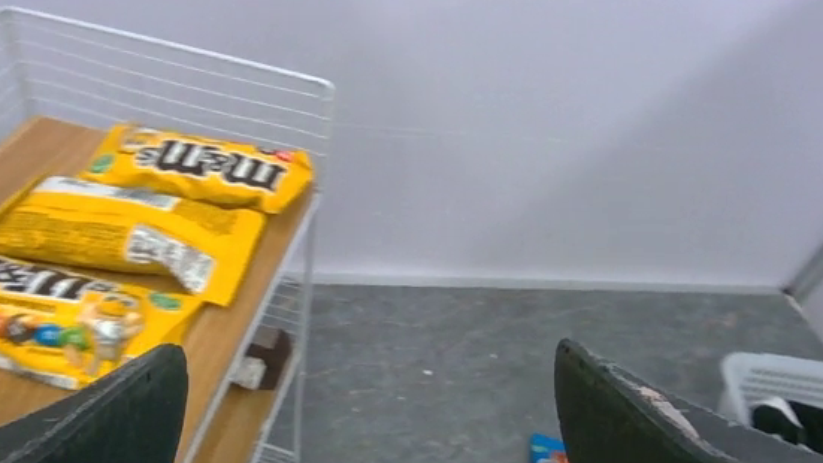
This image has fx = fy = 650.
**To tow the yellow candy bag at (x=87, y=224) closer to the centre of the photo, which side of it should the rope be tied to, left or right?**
right

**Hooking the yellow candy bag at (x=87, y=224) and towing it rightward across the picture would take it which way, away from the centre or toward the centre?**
toward the centre

